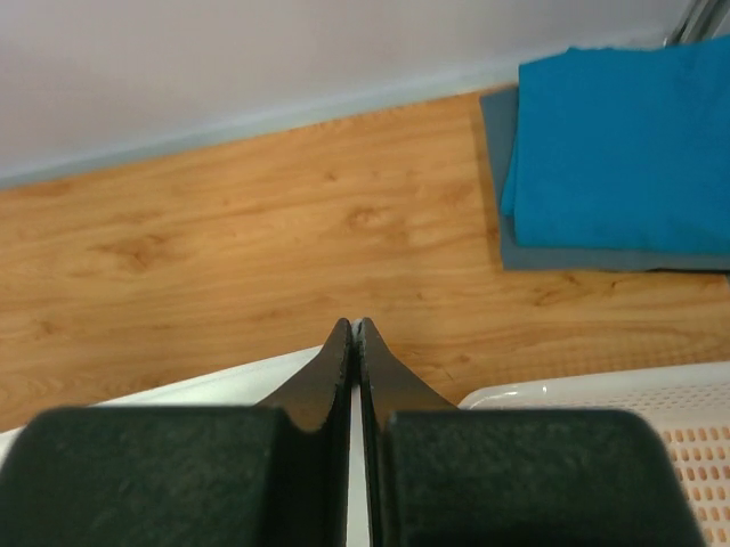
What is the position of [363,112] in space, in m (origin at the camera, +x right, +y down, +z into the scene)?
(0.005, -0.214, 0.591)

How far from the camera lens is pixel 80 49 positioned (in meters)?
0.499

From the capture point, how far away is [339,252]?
0.536m

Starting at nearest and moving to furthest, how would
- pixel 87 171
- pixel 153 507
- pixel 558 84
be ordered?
pixel 153 507
pixel 558 84
pixel 87 171

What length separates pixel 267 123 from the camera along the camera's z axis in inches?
24.49

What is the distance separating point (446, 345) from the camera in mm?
473

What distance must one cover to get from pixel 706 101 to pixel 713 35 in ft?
0.714

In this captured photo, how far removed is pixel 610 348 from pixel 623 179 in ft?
0.563

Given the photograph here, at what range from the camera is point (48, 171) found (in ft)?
2.282

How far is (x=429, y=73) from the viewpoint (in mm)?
573

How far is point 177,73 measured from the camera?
1.783 ft

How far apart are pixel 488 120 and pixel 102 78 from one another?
469 mm

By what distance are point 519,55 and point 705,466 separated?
1.602 feet

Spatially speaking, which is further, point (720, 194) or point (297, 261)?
point (297, 261)

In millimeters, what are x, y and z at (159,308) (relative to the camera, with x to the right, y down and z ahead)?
(-260, 48, 570)

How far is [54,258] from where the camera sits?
637mm
